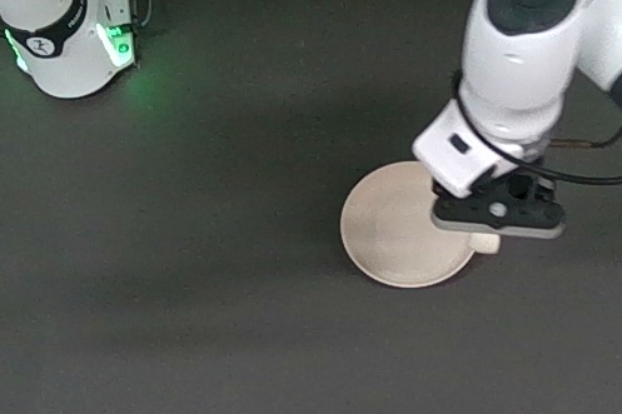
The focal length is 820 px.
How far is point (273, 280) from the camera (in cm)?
114.8
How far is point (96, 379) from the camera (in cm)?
110.5
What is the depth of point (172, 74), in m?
1.27
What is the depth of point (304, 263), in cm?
115.2
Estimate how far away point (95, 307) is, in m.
1.15
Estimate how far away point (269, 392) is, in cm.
108.8
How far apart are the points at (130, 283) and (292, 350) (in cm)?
25.5
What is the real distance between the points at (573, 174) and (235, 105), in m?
0.52
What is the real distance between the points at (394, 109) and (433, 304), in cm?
31.6
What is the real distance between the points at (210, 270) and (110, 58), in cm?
38.9
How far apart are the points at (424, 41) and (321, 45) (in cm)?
16.2
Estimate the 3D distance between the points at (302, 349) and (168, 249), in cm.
25.0
